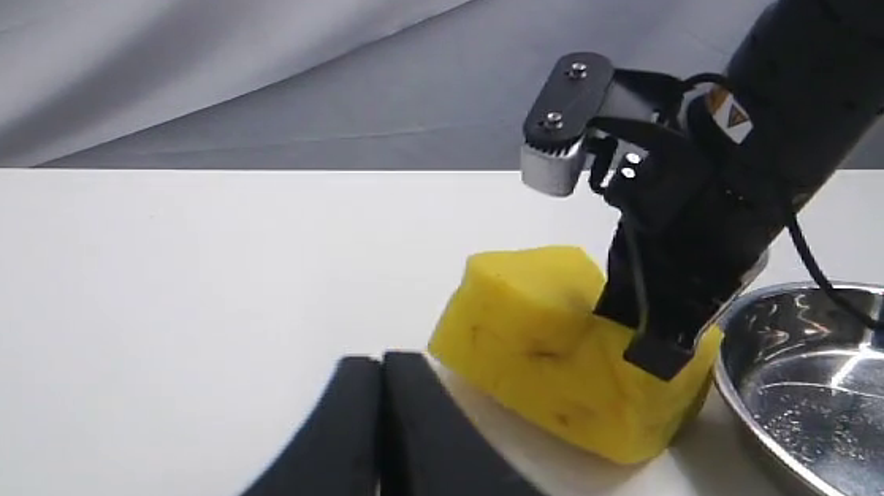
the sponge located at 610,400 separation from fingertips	27 cm.
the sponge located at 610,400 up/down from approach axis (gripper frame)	13 cm down.
